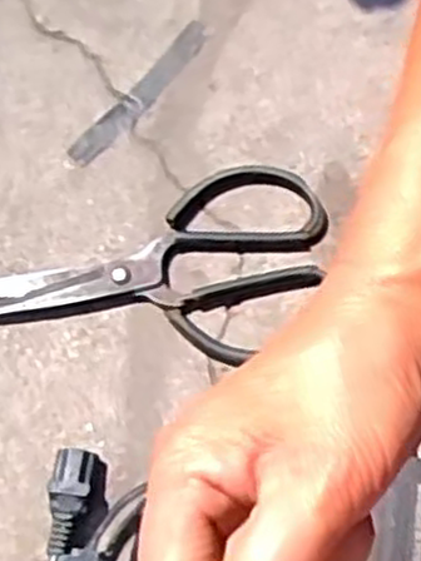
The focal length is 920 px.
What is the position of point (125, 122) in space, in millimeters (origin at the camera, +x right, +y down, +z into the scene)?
(-56, -104, 595)

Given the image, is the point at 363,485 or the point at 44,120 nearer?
the point at 363,485

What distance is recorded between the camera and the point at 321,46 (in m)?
0.603

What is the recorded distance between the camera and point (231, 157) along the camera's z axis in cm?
58.1

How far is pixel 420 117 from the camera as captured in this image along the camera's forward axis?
0.309m

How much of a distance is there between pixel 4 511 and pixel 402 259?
1.052 ft

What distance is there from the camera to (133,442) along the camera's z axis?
1.749ft

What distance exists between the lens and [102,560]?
19.25 inches

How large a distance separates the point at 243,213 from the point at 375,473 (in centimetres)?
32.8

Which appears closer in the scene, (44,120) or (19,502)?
(19,502)

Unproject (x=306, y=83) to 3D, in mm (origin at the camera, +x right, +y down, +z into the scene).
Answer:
(64, -131, 596)

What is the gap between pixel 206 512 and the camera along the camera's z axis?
0.268m

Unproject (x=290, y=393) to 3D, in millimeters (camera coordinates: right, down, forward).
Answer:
(23, 32, 268)

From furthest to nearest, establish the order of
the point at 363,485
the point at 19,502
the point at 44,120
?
the point at 44,120 > the point at 19,502 > the point at 363,485

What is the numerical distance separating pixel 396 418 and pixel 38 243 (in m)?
0.351

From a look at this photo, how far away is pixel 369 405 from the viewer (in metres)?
0.268

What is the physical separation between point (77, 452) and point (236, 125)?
0.223 m

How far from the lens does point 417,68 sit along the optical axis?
32.0 centimetres

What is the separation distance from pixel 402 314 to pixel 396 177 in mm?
50

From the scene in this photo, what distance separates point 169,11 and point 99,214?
0.156 m

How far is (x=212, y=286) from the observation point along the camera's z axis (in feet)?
1.812

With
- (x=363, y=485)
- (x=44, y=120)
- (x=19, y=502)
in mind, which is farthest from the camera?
(x=44, y=120)
